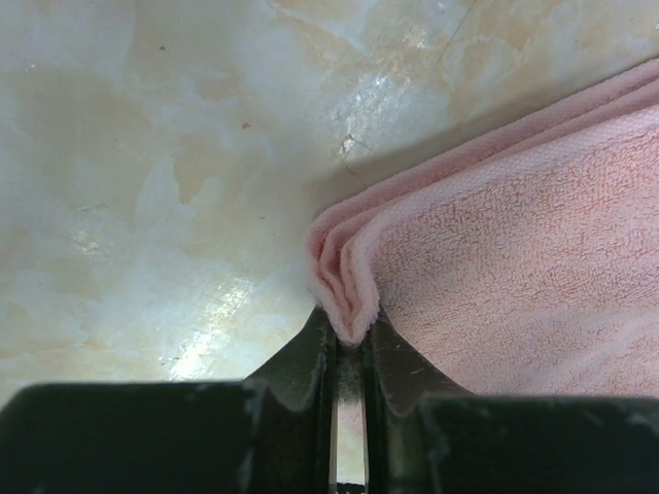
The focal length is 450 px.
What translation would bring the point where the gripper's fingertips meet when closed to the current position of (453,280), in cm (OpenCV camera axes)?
(3.5, -0.8, 0.1)

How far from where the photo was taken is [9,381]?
6.03 inches

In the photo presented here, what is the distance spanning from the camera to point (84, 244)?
0.13 m

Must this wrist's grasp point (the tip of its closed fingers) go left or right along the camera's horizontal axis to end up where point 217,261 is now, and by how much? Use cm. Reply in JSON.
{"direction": "left", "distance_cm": 4.1}

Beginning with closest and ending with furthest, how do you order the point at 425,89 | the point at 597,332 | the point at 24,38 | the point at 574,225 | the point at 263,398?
the point at 263,398 < the point at 24,38 < the point at 425,89 < the point at 574,225 < the point at 597,332

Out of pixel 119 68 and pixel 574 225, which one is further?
pixel 574 225

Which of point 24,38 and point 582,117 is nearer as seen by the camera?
point 24,38

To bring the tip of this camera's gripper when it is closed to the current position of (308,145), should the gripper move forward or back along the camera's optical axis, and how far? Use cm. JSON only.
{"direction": "back", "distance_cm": 2.8}

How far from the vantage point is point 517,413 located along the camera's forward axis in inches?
1.24

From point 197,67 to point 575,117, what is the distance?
10.4 cm

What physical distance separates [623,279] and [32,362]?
0.21 metres

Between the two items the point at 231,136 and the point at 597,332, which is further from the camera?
the point at 597,332

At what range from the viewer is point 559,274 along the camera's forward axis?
15.4 centimetres

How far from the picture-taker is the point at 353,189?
5.21 inches

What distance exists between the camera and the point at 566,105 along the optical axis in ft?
0.41

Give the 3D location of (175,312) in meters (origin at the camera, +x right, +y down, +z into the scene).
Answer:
(-0.050, 0.022, 0.149)

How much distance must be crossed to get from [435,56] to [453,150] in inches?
1.11

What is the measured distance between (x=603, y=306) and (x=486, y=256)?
6.2 centimetres

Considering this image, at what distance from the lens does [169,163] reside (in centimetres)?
11.7

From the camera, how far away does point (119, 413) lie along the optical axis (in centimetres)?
3.3

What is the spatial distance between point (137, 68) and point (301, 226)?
6.0cm

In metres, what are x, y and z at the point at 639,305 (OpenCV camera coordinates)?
(0.124, 0.023, 0.171)

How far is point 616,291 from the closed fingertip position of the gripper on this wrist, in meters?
0.10

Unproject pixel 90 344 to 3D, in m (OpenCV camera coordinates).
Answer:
(-0.079, 0.032, 0.150)

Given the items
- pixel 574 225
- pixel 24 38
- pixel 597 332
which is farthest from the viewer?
pixel 597 332

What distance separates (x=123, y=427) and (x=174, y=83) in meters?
0.09

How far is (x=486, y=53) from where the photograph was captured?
11.4 cm
